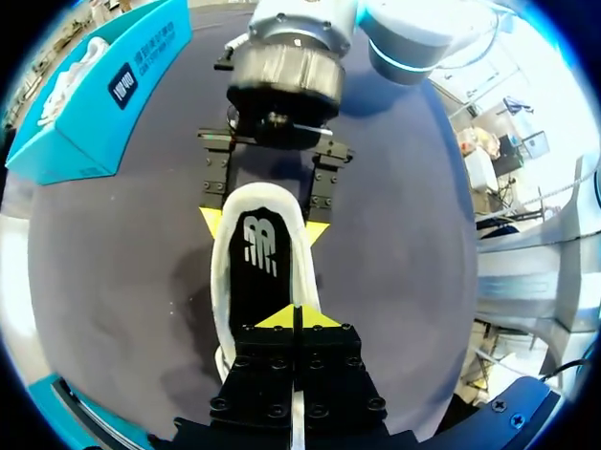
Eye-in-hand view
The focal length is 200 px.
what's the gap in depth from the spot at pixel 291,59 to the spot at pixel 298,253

2.2 inches

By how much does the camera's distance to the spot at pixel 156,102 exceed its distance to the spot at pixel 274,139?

2.9 inches

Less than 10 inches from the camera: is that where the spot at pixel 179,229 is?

yes

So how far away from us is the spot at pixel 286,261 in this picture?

7.4 inches

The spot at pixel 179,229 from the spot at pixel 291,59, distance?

7.9 inches

